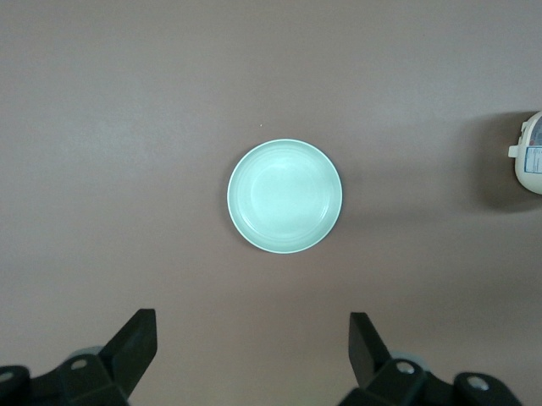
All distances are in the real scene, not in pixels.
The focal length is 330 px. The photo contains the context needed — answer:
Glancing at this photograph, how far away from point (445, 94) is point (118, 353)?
56.5 centimetres

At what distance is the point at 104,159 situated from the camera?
52.8 cm

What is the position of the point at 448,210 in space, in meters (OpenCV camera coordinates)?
(0.291, 0.005, 0.544)

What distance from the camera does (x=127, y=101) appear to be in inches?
20.20

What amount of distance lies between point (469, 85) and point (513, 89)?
70 millimetres

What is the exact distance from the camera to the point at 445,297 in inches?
22.41

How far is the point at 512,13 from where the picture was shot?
496 millimetres

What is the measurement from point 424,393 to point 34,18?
0.66 meters

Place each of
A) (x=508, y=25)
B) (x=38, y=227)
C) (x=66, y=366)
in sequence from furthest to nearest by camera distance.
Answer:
(x=38, y=227)
(x=508, y=25)
(x=66, y=366)

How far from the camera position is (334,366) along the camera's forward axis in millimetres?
588

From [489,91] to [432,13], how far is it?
0.495 feet

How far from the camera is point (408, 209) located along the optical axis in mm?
544

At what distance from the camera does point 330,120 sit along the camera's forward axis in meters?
0.52

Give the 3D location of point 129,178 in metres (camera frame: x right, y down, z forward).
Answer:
(-0.233, -0.048, 0.533)

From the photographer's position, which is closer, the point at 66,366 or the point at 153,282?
the point at 66,366

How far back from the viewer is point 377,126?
0.52 meters

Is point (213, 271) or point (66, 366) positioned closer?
point (66, 366)

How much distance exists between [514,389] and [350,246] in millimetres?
449

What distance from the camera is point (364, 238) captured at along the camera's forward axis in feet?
1.81

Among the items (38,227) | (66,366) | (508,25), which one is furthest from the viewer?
(38,227)

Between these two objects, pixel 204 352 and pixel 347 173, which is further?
pixel 204 352

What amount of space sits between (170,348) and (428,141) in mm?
565

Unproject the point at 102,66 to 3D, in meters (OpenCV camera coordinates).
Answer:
(-0.265, -0.218, 0.504)
